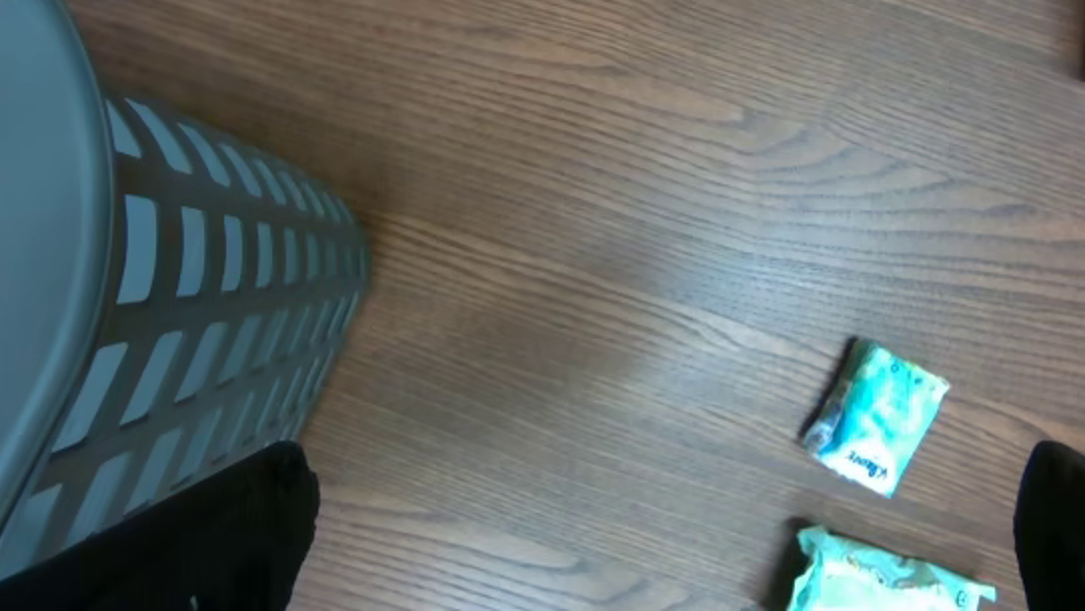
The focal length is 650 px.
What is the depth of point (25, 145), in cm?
12.7
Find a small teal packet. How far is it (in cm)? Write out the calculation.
Pixel: (865, 431)
Edge pixels: (843, 476), (904, 361)
Apparent size = sqrt((904 - 843)^2 + (476 - 361)^2) = 130 px
Real size: about 7.1 cm
Depth = focal length * real size / apparent size = 650 * 7.1 / 130 = 35.5 cm
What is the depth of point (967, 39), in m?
0.391
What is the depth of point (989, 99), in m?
0.391
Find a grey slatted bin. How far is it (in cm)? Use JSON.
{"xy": [181, 257], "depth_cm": 17.4}
